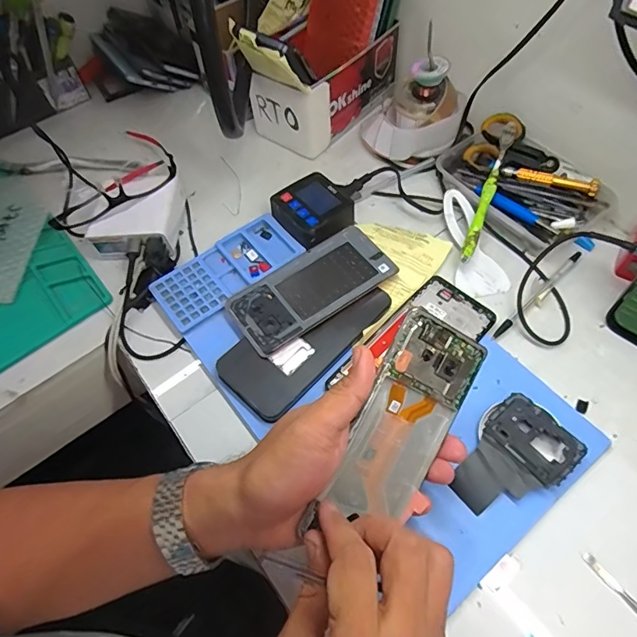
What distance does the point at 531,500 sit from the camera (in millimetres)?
347

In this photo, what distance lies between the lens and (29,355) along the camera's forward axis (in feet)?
1.467

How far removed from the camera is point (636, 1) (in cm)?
26.6

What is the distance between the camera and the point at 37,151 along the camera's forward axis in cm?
64.7

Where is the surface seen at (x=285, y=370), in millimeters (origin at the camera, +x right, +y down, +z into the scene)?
(-29, 45, 403)

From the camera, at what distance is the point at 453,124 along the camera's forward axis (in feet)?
1.749

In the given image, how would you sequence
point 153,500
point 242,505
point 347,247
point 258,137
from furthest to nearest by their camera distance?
1. point 258,137
2. point 347,247
3. point 153,500
4. point 242,505

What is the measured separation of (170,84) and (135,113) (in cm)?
6.4

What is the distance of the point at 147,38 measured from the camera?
2.124ft

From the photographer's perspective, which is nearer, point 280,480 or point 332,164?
point 280,480

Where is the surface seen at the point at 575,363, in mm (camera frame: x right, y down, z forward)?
(234, 41, 417)

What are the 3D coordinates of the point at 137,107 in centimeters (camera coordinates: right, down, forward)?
(-25.9, -30.3, 65.9)

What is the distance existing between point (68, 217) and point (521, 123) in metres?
0.504

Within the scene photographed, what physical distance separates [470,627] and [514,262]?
33.2 cm

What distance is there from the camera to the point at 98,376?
0.479 metres

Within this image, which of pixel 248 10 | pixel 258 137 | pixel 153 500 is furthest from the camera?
pixel 258 137

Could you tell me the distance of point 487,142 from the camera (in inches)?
20.61

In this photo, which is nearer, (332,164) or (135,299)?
(135,299)

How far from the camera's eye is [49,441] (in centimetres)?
49.9

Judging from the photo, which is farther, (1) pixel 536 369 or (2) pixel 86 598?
(1) pixel 536 369

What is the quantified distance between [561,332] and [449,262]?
12.5 cm

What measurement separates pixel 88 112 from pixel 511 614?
767 mm

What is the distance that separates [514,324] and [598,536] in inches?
7.28
